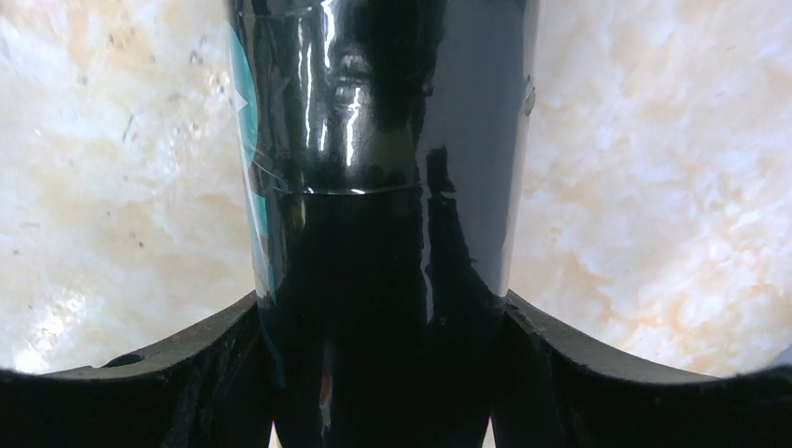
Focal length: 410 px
I want to know the distance between the gripper fingertips and the black tube at 386,98. Roughly is fine.
10 centimeters

